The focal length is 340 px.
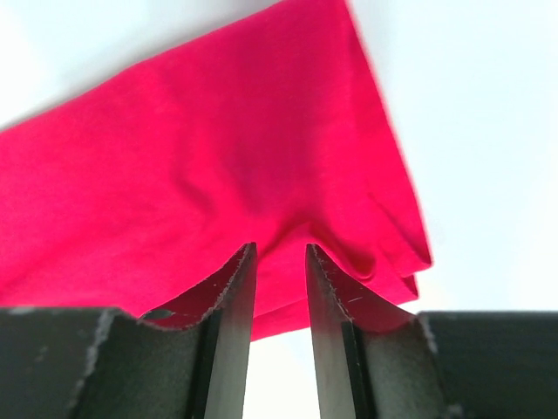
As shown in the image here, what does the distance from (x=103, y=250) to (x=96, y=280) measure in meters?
0.026

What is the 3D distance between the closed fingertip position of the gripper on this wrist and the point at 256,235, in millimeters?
23

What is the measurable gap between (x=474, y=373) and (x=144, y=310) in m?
0.212

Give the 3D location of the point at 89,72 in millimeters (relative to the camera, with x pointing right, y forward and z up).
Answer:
(-80, 139, 57)

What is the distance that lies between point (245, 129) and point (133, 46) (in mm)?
53

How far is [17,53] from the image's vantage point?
139 millimetres

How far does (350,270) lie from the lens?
0.167 m

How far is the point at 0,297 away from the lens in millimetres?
212

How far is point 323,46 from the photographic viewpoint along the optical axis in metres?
0.121

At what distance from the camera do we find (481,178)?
150mm

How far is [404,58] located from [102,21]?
0.380 feet

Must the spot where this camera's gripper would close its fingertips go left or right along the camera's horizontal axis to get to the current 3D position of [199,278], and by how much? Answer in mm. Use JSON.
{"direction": "left", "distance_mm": 45}

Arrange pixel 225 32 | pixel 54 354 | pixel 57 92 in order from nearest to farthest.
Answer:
pixel 54 354 → pixel 225 32 → pixel 57 92

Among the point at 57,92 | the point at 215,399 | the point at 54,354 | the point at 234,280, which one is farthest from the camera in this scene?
the point at 57,92

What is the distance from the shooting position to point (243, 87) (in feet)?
0.431

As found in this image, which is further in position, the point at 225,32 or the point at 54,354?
the point at 225,32

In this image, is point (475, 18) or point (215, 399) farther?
point (475, 18)

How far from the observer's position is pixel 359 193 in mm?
152

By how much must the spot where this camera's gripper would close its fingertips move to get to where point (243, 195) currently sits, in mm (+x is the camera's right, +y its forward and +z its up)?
(-17, 8, 24)

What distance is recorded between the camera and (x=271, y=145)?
143 millimetres

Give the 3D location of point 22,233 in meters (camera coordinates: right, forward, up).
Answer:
(-0.142, 0.184, -0.012)

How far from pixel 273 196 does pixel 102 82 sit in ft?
0.283

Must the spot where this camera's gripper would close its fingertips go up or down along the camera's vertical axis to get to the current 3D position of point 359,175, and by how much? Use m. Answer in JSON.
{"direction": "up", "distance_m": 0.032}

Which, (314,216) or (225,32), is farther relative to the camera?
(314,216)

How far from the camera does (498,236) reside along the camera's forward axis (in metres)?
0.166

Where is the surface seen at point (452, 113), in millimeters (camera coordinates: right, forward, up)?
(68, 136, 39)

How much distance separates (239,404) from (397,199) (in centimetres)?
10.6
